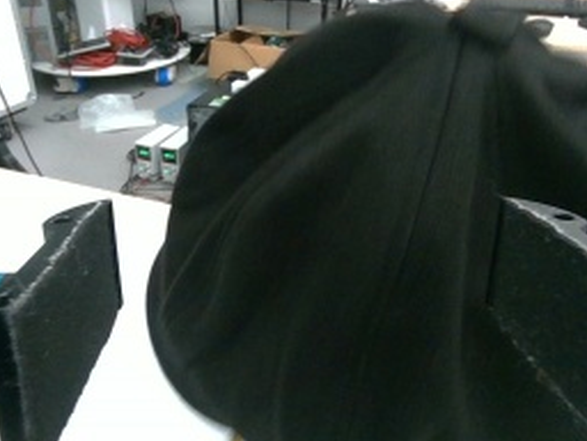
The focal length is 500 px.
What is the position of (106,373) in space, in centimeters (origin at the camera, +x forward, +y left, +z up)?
(36.2, 13.9, -11.3)

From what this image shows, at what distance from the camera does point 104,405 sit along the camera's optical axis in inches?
13.34

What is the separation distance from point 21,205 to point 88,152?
162.9cm

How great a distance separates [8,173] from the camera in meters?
0.615

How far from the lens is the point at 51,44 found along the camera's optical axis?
2613 mm

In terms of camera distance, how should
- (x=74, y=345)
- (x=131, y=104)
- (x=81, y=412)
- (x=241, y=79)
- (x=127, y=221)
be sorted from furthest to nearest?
(x=131, y=104) → (x=241, y=79) → (x=127, y=221) → (x=81, y=412) → (x=74, y=345)

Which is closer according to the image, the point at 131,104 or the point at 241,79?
the point at 241,79

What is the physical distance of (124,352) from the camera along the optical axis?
0.379 m

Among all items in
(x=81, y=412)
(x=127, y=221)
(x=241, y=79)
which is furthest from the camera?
(x=241, y=79)

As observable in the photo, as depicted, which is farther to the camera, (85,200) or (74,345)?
(85,200)

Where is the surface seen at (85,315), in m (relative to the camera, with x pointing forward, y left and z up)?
(0.084, 0.036, -0.016)

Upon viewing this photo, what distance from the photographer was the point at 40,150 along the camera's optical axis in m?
2.067

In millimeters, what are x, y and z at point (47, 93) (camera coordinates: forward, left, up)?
(2661, 1384, 714)

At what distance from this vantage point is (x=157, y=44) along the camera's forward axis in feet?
9.383

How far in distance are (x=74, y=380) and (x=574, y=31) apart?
160.2cm

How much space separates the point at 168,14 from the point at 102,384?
3.095 m

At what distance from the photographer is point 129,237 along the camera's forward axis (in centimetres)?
50.6

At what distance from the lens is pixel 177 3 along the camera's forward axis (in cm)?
310.9

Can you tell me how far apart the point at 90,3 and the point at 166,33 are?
0.487 metres

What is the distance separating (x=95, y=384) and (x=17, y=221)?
0.855 feet

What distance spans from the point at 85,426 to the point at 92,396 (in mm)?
23

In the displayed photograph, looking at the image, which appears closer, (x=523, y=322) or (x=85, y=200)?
(x=523, y=322)

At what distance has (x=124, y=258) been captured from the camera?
47.6 centimetres
